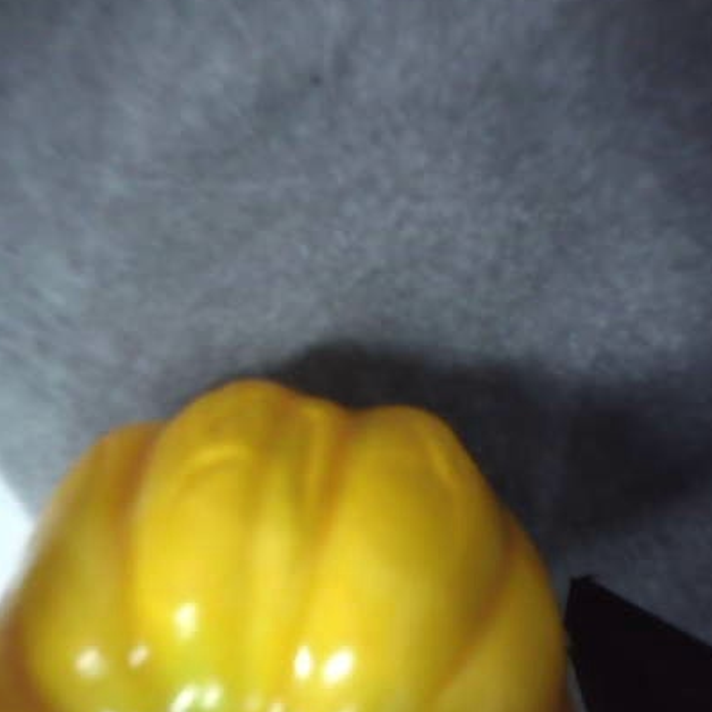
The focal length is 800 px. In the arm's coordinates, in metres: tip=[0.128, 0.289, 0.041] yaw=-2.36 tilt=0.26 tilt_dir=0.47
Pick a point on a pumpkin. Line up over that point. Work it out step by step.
Pumpkin: at (279, 614)
Where the gripper would land: (273, 607)
Offset right in the picture: about 0.008 m
Offset up in the picture: about 0.020 m
Picture right, in the arm's axes = (cos(yaw), sin(yaw)) = (cos(-2.36), sin(-2.36)) = (-0.710, -0.704)
Picture up, in the arm's axes = (-sin(yaw), cos(yaw)) = (0.704, -0.710)
Move = offset right * picture right + offset up * picture up = 0.008 * (-0.710, -0.704) + 0.020 * (0.704, -0.710) = (0.008, -0.020) m
New position = tip + move = (0.128, 0.289) + (0.008, -0.020) = (0.136, 0.269) m
Length of the move = sqrt(0.008^2 + (-0.020)^2) = 0.022 m
Lined up to begin with (within 0.02 m)? 0.022 >= 0.02, so no
